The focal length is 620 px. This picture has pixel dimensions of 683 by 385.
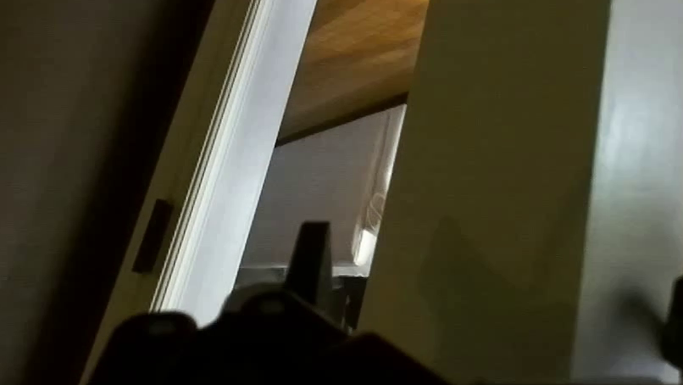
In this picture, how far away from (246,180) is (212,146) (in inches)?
2.97

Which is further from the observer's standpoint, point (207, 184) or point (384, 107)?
point (384, 107)

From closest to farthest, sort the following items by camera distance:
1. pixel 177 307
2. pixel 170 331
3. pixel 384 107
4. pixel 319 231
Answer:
pixel 170 331 < pixel 319 231 < pixel 177 307 < pixel 384 107

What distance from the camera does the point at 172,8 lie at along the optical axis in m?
1.16

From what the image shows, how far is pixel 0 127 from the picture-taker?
102.6 centimetres

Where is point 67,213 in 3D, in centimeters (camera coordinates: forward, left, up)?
(102.7, 43.5, -3.2)

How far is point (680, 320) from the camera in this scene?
146 millimetres

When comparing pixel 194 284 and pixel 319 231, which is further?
pixel 194 284

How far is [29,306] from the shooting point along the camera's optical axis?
0.98 metres

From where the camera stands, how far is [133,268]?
893mm

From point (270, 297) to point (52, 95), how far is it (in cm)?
106.3

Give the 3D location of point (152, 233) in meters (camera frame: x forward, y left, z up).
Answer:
(0.906, 0.266, -0.057)

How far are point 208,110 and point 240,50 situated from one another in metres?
0.11

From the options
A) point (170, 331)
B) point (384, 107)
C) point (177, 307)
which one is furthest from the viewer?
point (384, 107)

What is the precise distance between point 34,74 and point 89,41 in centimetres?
10.5

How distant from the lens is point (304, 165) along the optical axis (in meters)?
3.69

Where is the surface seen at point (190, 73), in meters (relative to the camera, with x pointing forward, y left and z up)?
(1.024, 0.245, 0.195)

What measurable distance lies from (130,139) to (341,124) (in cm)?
252.2

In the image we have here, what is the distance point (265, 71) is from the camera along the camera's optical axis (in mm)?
999

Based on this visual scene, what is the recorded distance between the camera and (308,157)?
144.24 inches

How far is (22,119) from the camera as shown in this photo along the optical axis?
3.406 ft

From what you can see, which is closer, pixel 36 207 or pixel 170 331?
pixel 170 331

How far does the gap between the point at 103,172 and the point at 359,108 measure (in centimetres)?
252.4
